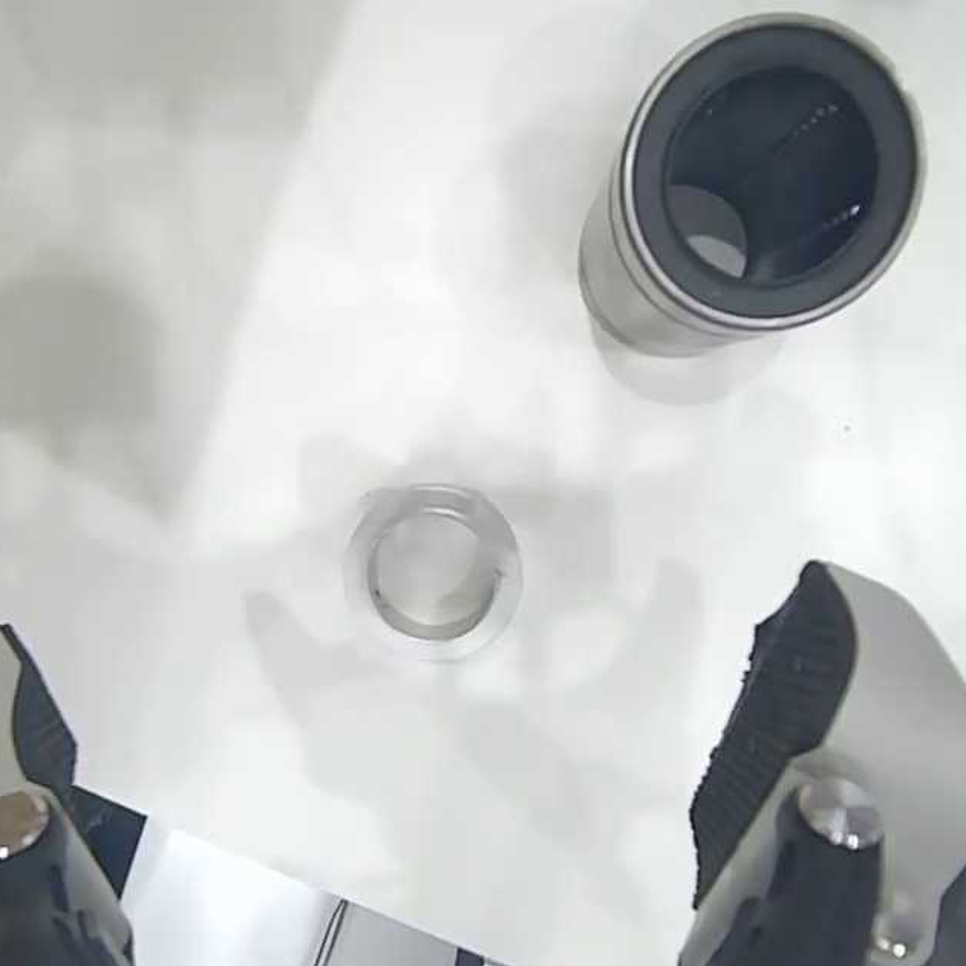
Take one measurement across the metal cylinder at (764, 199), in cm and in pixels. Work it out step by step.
True span ≈ 5.1 cm
Edges: (625, 137), (893, 258)
Span in pixels = √((893 − 625)² + (258 − 137)²) = 294 px
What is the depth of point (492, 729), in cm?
22.1
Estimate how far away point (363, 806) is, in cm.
23.3
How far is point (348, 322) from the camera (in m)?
0.201
